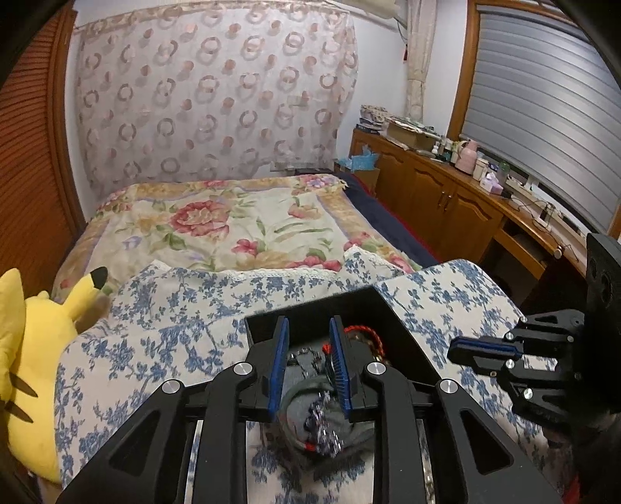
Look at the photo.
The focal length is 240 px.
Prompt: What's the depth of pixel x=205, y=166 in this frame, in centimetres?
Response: 166.6 cm

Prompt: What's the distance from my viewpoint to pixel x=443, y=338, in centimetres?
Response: 25.6 cm

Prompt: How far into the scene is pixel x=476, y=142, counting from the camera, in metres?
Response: 1.173 m

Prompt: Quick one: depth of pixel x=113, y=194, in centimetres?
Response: 86.1 cm

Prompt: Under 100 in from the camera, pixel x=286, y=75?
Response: Yep

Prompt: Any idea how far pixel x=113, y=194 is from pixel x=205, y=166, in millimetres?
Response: 926 mm

